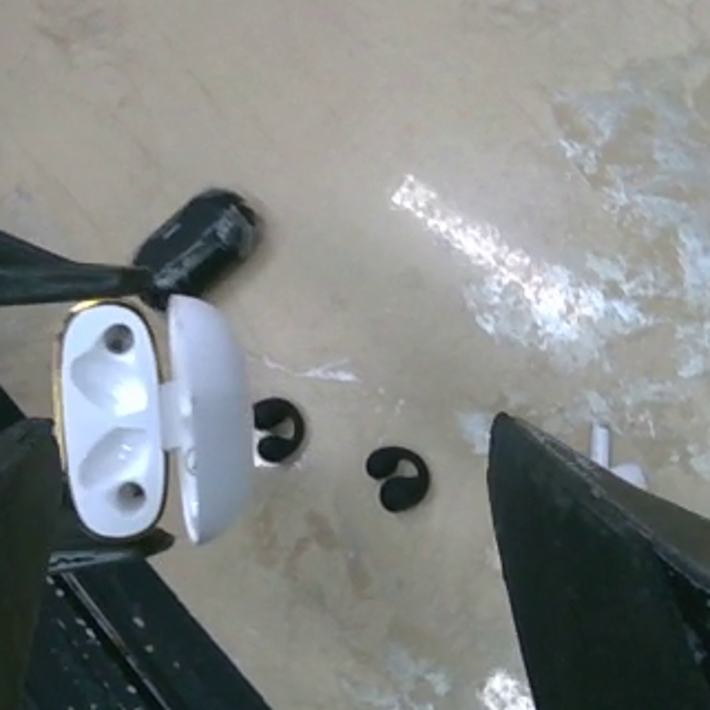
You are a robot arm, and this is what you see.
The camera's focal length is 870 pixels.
**Say whether the black earbud at (x=403, y=492) is left of the gripper.**
no

**Which direction and how far sideways to align the fingertips with the white charging case at (x=122, y=421)?**
left 0.032 meters

**The black earbud at (x=403, y=492): still ahead of the fingertips after they advance 0.2 meters in the direction they face?**
no

**the depth at the white charging case at (x=122, y=421)?**
approx. 0.186 meters

